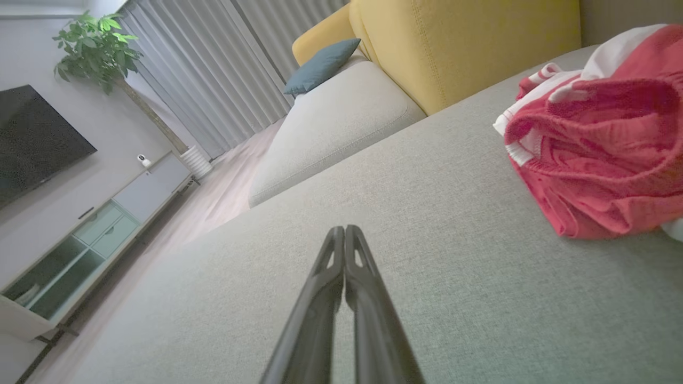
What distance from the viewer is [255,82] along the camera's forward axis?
11.646 ft

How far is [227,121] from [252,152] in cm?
125.7

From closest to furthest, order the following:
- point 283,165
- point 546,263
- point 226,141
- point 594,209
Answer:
point 594,209 < point 546,263 < point 283,165 < point 226,141

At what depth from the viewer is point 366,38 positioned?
1.485 metres

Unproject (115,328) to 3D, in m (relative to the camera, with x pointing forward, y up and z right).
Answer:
(0.480, -0.218, -0.428)

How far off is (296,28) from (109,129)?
7.958 feet

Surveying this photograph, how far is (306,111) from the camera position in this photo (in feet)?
3.683

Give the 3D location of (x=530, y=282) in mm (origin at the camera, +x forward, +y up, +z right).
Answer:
(181, -49, 132)

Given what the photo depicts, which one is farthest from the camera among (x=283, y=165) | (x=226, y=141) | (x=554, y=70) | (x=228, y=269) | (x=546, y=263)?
(x=226, y=141)

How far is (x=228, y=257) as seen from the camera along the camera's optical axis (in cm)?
42.8

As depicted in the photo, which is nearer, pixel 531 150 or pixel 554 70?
pixel 531 150

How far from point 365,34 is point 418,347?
1.689 m

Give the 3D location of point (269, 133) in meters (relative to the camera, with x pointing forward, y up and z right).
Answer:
(3.411, 1.035, -0.945)

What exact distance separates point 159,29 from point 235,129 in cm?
145.5

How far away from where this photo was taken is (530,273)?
18.5cm

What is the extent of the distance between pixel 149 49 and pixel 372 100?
3.992m

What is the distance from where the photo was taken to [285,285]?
30.2 centimetres

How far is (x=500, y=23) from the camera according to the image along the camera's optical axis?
46.6 cm

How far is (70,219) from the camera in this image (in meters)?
2.079

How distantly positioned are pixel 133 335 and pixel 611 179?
23.71 inches

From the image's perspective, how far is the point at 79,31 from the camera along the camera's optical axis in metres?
2.506

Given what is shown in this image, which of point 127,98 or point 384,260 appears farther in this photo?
point 127,98

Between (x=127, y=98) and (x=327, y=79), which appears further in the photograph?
(x=127, y=98)
